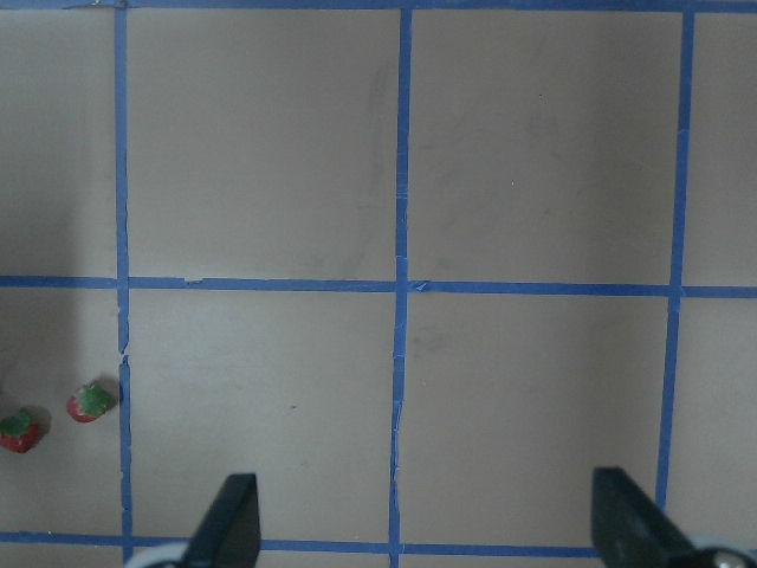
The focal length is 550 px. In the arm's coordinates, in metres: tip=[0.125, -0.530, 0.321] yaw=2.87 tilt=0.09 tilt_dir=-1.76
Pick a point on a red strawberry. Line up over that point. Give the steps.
Red strawberry: pixel (19, 428)
Going straight down, the gripper lands at: (401, 345)
Offset right in the image ≈ -0.328 m
Offset up in the image ≈ -0.062 m
Image right, in the arm's axes = (cos(yaw), sin(yaw)) = (cos(2.87), sin(2.87)) = (-0.963, 0.268)
Image up, in the arm's axes = (-sin(yaw), cos(yaw)) = (-0.268, -0.963)
Move = offset right × image right + offset up × image up = -0.328 × (-0.963, 0.268) + (-0.062) × (-0.268, -0.963) = (0.332, -0.028) m
Goal = tip + move = (0.125, -0.530) + (0.332, -0.028) = (0.457, -0.558) m
Length of the move = √(0.332² + (-0.028)²) = 0.333 m
Lined up already (within 0.02 m)? 0.333 ≥ 0.02, so no
